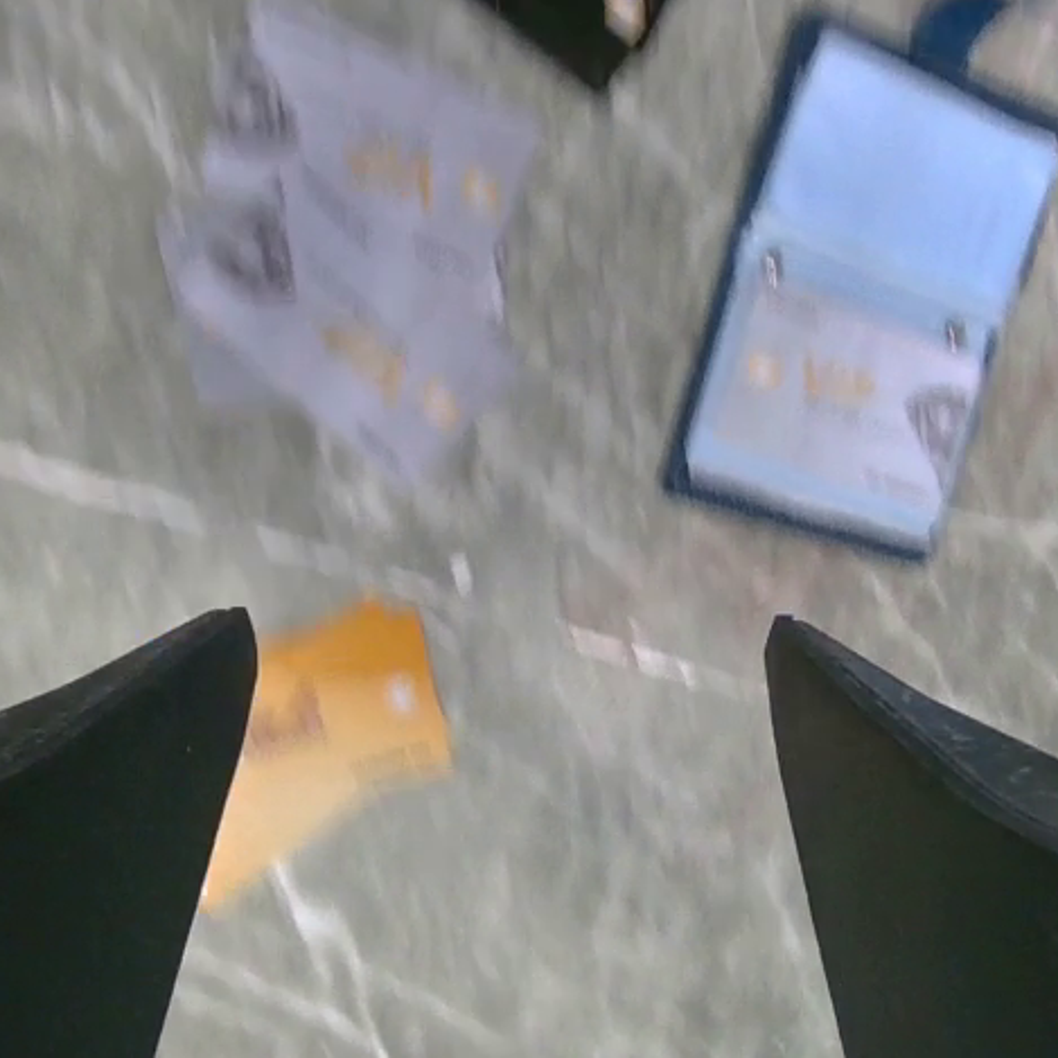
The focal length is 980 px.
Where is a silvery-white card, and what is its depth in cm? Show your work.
Location: (840, 409)
Endpoints: (809, 504), (868, 316)
Apparent span = √((868 − 809)² + (504 − 316)²) = 197 px
True span ≈ 6.3 cm
Distance from the camera = focal length × true span ÷ apparent span = 980 × 6.3 ÷ 197 = 31.3 cm
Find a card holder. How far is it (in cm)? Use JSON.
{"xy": [905, 165], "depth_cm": 30.7}
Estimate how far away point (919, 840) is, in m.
0.087
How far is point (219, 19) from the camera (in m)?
0.267
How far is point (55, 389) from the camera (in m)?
0.271
